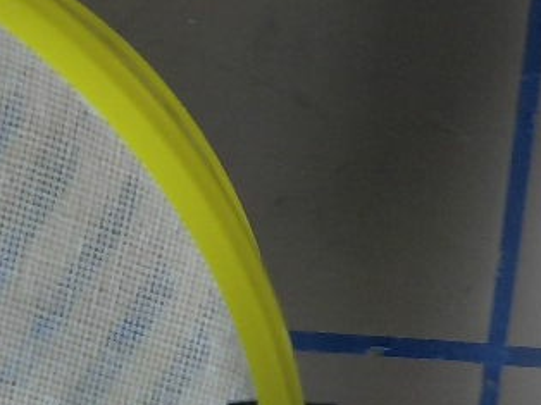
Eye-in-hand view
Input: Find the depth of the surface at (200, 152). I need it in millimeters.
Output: 98
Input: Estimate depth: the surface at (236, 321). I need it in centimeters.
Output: 10.1
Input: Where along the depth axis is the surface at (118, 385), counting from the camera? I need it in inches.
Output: 6.1
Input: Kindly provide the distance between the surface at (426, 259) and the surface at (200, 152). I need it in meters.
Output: 0.306
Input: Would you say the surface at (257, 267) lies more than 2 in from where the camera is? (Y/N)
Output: Y.
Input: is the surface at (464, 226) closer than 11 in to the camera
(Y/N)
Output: N.
